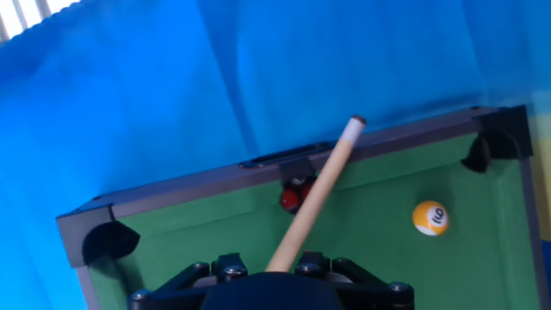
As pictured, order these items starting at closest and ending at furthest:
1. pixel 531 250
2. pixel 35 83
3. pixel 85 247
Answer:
pixel 85 247
pixel 531 250
pixel 35 83

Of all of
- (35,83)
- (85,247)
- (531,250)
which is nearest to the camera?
(85,247)

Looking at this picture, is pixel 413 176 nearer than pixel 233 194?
No

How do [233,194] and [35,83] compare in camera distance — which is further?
[35,83]

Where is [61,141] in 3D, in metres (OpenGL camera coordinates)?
(-0.187, 0.008, -0.338)

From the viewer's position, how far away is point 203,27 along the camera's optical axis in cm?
33.4

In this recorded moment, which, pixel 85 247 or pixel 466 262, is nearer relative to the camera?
pixel 85 247

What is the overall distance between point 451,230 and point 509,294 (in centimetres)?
7.1

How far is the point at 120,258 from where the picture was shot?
0.301 m

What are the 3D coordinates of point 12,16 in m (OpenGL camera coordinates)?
(-0.223, 0.113, -0.326)

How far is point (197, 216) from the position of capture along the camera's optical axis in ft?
0.928

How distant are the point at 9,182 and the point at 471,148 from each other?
384 mm

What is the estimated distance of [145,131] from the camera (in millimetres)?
341

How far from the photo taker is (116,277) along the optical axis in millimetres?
289

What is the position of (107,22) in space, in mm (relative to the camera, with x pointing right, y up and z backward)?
(-144, 108, -329)

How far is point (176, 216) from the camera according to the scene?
0.925 feet

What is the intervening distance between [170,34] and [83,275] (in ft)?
0.663

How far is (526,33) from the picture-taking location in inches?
13.90

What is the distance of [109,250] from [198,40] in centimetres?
18.5

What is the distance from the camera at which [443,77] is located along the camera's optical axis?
353mm

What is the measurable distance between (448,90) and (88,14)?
1.049 feet

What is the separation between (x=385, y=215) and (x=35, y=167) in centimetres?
29.9

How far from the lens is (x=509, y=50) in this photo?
0.354 m
